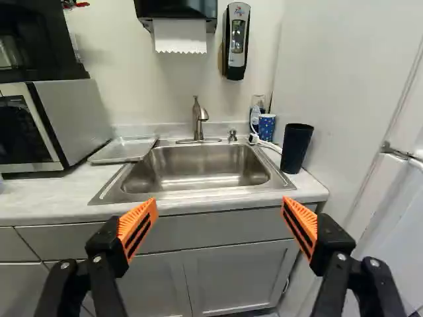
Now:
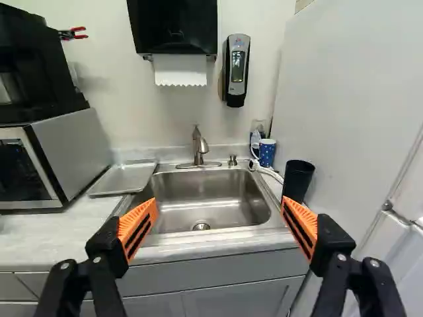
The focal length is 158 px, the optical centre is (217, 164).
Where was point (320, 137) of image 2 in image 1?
[319, 98]
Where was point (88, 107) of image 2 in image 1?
[89, 77]
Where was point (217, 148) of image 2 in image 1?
[216, 125]
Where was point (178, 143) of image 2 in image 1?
[178, 119]
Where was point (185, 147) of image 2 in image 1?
[185, 124]
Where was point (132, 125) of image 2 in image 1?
[132, 100]
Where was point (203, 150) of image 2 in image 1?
[203, 117]
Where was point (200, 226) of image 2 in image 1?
hidden
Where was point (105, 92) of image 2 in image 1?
[105, 64]
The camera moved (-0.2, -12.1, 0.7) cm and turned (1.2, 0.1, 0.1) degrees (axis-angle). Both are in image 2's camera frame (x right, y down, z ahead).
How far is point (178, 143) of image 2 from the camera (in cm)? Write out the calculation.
In image 1: (178, 119)
Lens distortion: small
Corrected for the turn = (178, 119) rotated by (-1.2, -0.1, -0.1) degrees = (178, 123)
Shift in y = 123 - 143 = -20 px
Pixels from centre = 123 - 164 = -41 px
Depth = (focal length × move down - pixels from centre × move ahead) / shift = (158 × (-12.1) - (-41) × 0.7) / (-20) = (-1911.8 - (-28.7)) / (-20) = -1883.1 / (-20) = 94.2 cm
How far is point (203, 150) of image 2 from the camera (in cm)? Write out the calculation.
In image 1: (203, 117)
Lens distortion: small
Corrected for the turn = (203, 117) rotated by (-1.2, -0.1, -0.1) degrees = (203, 121)
Shift in y = 121 - 150 = -29 px
Pixels from centre = 121 - 164 = -43 px
Depth = (focal length × move down - pixels from centre × move ahead) / shift = (158 × (-12.1) - (-43) × 0.7) / (-29) = (-1911.8 - (-30.1)) / (-29) = -1881.7 / (-29) = 64.9 cm
